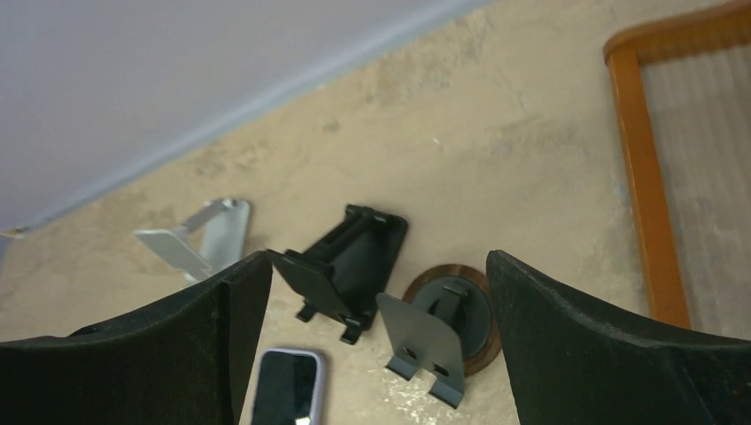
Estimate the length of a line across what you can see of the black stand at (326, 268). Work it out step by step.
Real size: about 11.8 cm
Endpoints: (308, 319), (351, 205)
Apparent size = sqrt((351 - 308)^2 + (319 - 205)^2) = 122 px
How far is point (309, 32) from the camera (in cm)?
45.7
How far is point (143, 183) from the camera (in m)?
0.585
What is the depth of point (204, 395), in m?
0.093
